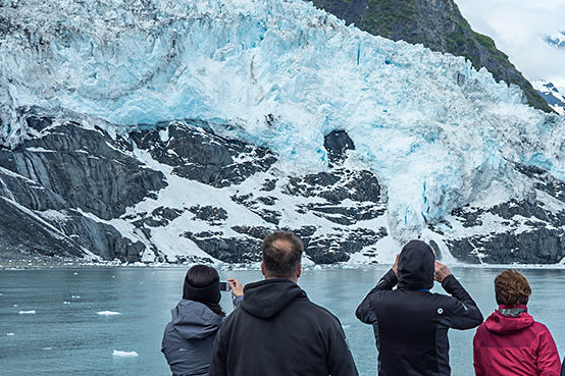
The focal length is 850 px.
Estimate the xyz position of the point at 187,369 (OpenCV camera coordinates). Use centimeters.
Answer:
(-68, 130, 612)

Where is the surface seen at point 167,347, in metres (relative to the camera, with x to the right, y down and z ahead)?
(-0.81, 1.14, 6.11)

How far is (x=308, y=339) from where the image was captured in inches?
175

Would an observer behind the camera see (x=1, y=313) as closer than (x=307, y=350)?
No

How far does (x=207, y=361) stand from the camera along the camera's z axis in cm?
612

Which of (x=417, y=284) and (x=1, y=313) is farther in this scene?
(x=1, y=313)

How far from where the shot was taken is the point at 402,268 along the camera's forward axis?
15.3 feet

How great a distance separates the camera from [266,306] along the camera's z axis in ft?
14.3

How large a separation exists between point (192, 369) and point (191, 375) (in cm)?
5

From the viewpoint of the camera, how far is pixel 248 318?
4.49 meters

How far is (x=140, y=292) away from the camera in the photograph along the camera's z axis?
163 ft

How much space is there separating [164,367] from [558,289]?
4247 centimetres

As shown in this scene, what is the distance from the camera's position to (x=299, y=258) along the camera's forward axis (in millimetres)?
4659

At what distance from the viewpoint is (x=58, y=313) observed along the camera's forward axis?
3517 centimetres

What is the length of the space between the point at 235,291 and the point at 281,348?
44.0 inches

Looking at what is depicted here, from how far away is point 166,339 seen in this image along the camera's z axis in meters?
6.15

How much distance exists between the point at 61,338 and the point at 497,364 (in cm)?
2311

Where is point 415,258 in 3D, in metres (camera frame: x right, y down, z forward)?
(0.74, 0.39, 4.69)

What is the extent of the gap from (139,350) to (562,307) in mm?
23872

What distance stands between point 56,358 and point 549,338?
18855 millimetres
